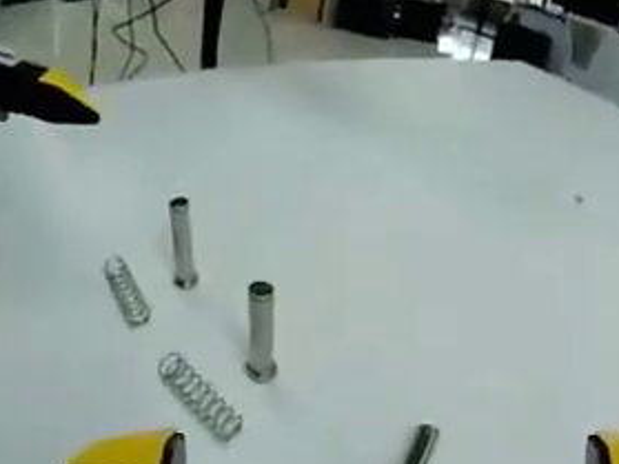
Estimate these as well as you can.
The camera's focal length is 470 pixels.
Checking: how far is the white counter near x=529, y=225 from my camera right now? The distance between the lens and the white counter near x=529, y=225 is 39.0 centimeters.
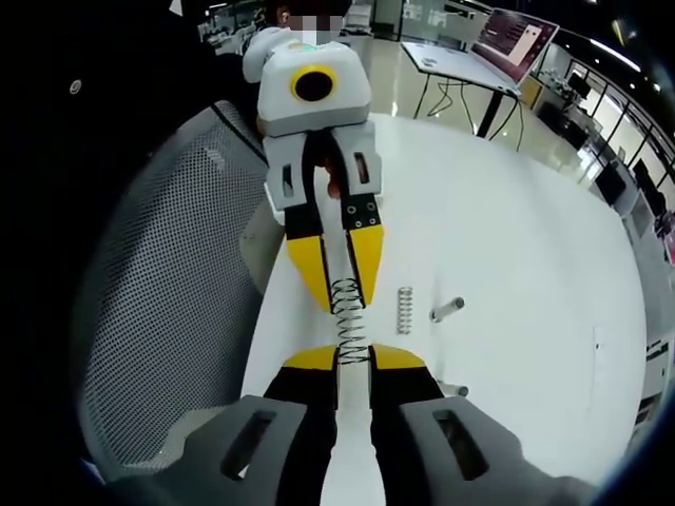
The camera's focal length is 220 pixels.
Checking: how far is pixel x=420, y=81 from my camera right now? The distance between the lens and pixel x=420, y=81 is 229.9 centimeters.
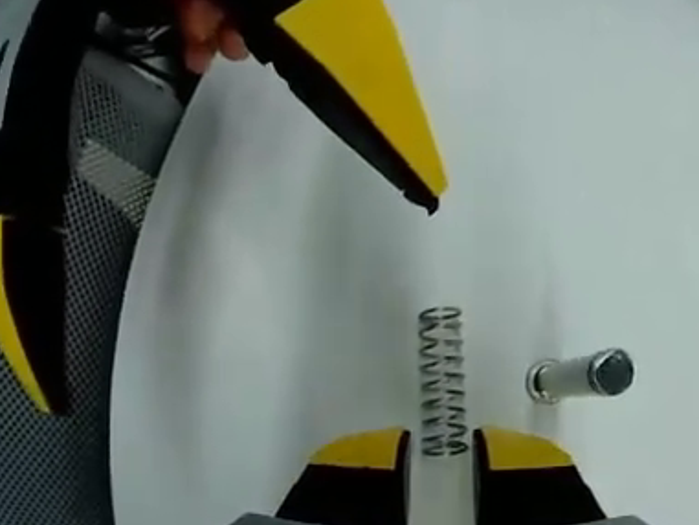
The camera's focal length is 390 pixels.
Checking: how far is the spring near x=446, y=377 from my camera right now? The distance between the lens and the spring near x=446, y=377 is 13.0 centimeters.
